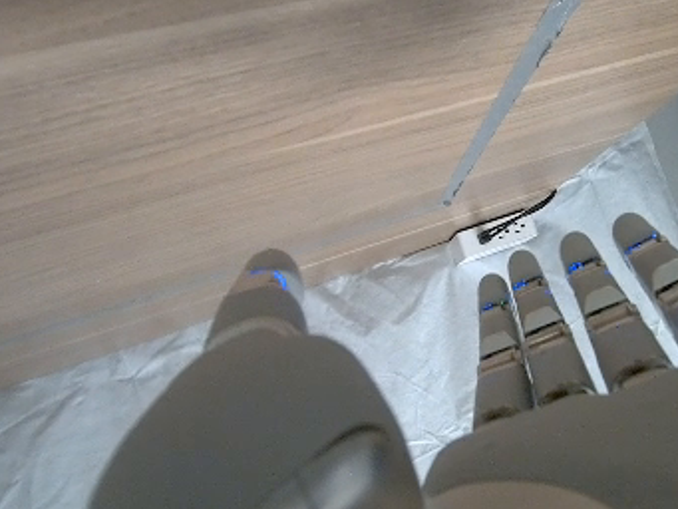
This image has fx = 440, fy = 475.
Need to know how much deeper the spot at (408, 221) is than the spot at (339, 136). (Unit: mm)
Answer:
273 millimetres.
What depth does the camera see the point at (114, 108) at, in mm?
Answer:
208 millimetres.
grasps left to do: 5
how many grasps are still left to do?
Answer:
there are 5 grasps left to do.
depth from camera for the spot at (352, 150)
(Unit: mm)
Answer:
305 millimetres.
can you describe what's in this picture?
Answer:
a grey robot hand with blue marks on its fingers is spread out in front of a wood-grain surface and a wrinkled white sheet, with a white power strip and a black cord nearby.
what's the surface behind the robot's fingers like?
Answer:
it's a crinkled whitish sheet next to a light wood-grain surface.
